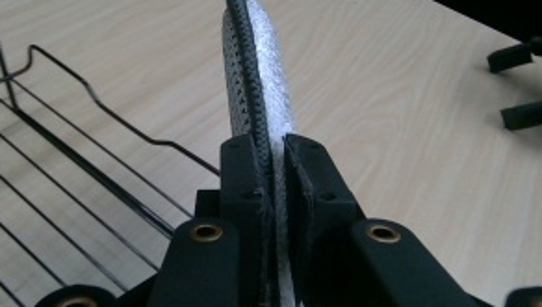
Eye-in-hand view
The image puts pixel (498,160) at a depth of 0.382 m.
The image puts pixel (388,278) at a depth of 0.063 m.
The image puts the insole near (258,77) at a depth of 0.128 m.
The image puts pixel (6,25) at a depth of 0.343 m.
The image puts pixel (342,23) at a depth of 0.477 m.
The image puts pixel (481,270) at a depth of 0.299 m.
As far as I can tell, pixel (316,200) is 0.079 m from the camera.
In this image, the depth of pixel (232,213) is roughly 0.079 m.
